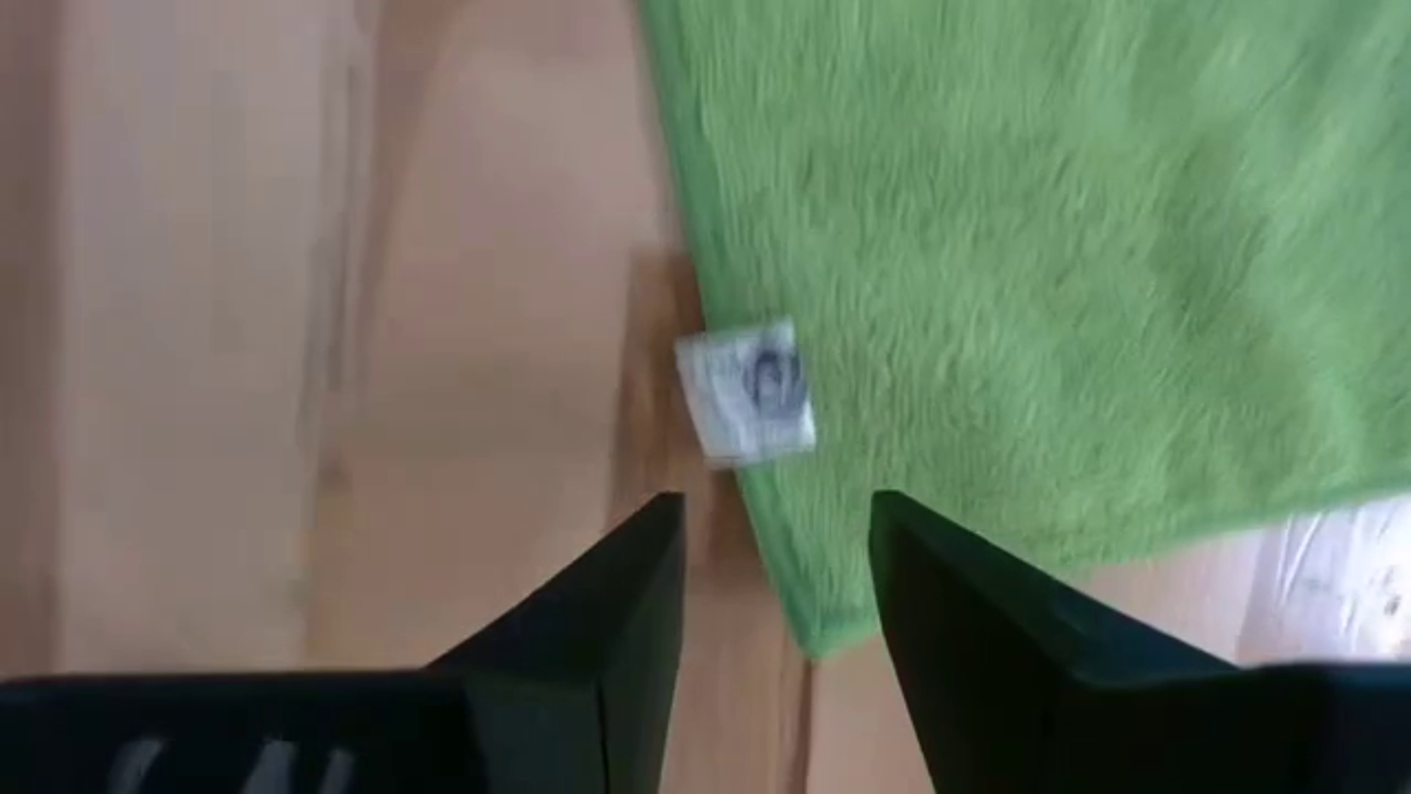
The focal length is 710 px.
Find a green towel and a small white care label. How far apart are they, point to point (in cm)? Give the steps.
Green towel: pixel (1054, 199), depth ≈ 11.8 cm
Small white care label: pixel (741, 365), depth ≈ 11.4 cm
Difference across the image ≈ 6.0 cm
Depth difference = 11.8 - 11.4 = 0.4 cm
Straight-line distance = sqrt(difference across the image^2 + depth difference^2) = sqrt(6.0^2 + 0.4^2) = 6.0 cm
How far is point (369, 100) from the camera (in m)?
0.10
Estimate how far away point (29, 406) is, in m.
0.10
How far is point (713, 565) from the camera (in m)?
0.12
